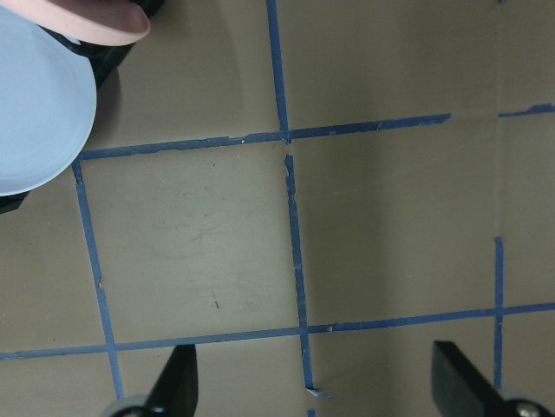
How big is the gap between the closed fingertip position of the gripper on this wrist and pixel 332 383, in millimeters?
397

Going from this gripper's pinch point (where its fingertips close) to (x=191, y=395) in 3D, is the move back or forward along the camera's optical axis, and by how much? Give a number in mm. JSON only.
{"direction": "back", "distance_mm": 21}

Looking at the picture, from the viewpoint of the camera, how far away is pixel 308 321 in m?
0.500

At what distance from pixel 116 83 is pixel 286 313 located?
33.0cm

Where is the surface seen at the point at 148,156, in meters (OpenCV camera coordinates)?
(-0.149, -0.061, 0.458)

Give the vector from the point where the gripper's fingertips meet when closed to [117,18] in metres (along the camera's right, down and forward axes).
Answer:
(-0.146, -0.215, 0.171)

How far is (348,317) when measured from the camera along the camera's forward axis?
0.499 meters

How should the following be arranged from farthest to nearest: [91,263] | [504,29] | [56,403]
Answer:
[56,403], [91,263], [504,29]

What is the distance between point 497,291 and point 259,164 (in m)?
0.328

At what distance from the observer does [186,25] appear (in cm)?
43.0

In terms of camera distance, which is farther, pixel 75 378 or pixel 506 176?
pixel 75 378

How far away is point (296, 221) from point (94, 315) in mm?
275

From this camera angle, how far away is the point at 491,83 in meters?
0.442

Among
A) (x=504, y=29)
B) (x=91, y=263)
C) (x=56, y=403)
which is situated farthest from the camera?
(x=56, y=403)

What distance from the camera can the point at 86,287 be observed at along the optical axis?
0.489 metres

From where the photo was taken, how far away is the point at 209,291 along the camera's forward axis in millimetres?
491

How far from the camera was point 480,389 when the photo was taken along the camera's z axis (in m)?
0.113

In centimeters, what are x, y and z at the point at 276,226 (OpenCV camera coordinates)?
(-0.4, 1.9, 47.5)

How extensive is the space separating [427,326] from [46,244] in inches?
18.64

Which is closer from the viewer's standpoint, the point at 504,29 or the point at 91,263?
the point at 504,29

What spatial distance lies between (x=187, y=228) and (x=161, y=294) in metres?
0.091

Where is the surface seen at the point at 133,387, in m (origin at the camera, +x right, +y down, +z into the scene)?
(-0.189, 0.227, 0.517)

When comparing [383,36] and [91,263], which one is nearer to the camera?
[383,36]

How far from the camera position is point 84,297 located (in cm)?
49.2

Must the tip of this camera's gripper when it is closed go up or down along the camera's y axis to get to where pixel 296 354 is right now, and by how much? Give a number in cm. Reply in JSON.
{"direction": "down", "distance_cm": 12.4}

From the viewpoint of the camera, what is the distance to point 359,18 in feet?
1.409

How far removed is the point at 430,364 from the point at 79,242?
0.459 m
